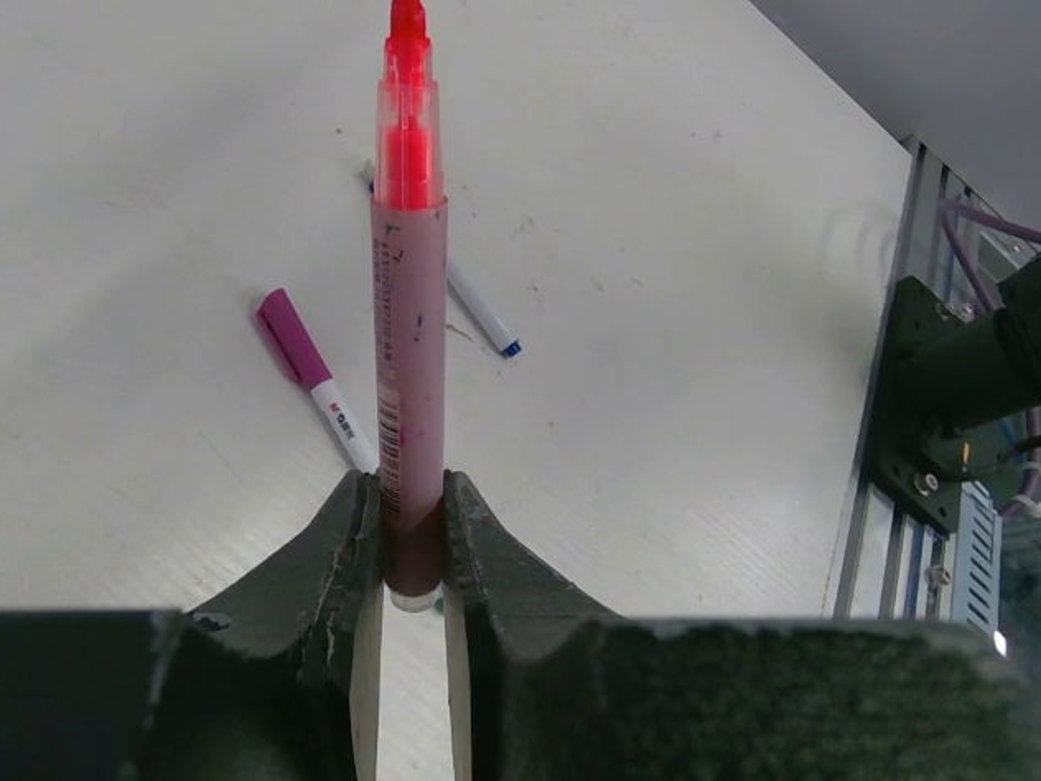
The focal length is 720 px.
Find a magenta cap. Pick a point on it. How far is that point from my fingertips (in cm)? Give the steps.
Where the fingertips would meet: at (415, 490), depth ≈ 14.9 cm
Magenta cap: at (280, 317), depth ≈ 27.4 cm
Forward = object depth − fingertip depth = 27.4 − 14.9 = 12.5 cm
Right of the fingertips ≈ -5.3 cm
Down from the fingertips ≈ -5.1 cm
Distance = √(forward² + right² + down²) = √(12.5² + (-5.3)² + (-5.1)²) = 14.5 cm
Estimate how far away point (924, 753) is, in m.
0.03
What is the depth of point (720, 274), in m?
0.42
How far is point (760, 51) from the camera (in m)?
0.56
